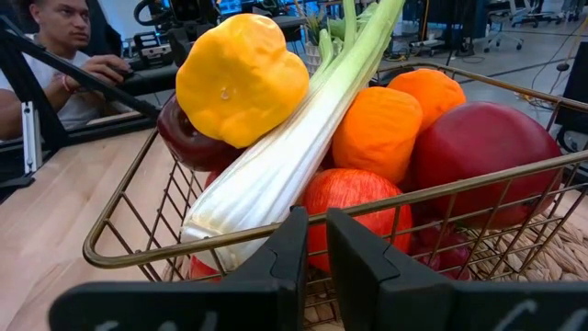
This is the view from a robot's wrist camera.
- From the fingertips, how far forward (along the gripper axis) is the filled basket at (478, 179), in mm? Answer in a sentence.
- The filled basket at (478, 179) lies ahead of the gripper tips, along the gripper axis, by 26 mm.
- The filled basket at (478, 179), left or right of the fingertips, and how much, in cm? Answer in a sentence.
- Laterally, the filled basket at (478, 179) lies away from the gripper tips by 7.3 cm to the right.
